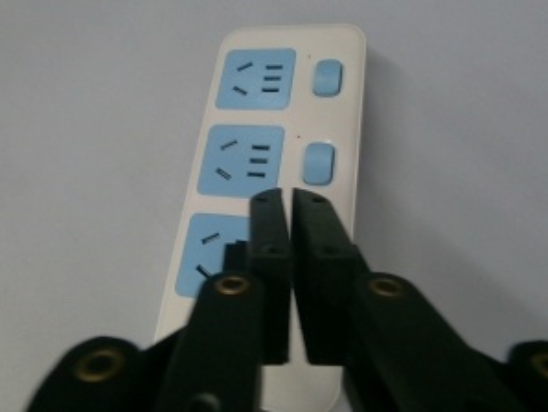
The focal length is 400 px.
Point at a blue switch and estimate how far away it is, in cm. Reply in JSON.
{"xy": [320, 151], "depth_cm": 16.3}
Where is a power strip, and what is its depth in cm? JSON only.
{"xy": [280, 131], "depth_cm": 17.2}
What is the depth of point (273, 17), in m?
0.235
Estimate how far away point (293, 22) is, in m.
0.230
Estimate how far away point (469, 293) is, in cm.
15.8
